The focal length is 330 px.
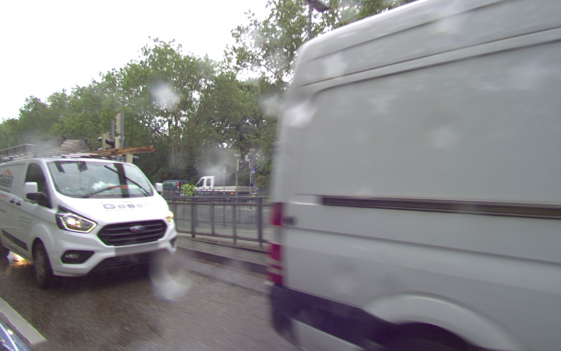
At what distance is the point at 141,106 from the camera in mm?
45238

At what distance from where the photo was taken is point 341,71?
2089mm

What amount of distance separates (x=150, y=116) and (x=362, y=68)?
160 feet

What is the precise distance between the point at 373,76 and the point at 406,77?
21 cm

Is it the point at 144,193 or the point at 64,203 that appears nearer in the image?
the point at 64,203

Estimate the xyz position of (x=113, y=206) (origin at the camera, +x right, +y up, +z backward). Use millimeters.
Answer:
(-2439, -440, -4714)

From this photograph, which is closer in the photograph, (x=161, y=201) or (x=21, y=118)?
(x=161, y=201)

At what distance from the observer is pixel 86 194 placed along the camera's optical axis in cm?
470

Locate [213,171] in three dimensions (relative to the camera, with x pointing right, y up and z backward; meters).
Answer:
(-9.15, 0.46, -44.56)

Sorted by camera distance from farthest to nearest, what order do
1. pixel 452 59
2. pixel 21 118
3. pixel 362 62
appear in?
pixel 21 118, pixel 362 62, pixel 452 59

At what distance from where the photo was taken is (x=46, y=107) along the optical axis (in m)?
62.9

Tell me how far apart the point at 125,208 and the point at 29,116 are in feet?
251

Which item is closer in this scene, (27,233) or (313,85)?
(313,85)

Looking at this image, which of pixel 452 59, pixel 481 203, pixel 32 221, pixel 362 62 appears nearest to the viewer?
pixel 481 203

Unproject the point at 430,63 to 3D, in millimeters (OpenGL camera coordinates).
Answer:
(810, 589, -1803)

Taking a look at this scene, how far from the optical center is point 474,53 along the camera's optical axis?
5.49 feet

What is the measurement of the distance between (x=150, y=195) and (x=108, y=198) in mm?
718

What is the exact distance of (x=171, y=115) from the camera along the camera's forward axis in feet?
133

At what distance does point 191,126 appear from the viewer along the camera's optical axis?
49.5 metres

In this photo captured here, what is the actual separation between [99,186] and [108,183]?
0.19m

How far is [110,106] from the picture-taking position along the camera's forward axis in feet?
141

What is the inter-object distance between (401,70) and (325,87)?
480 mm

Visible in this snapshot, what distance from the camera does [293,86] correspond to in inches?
94.5
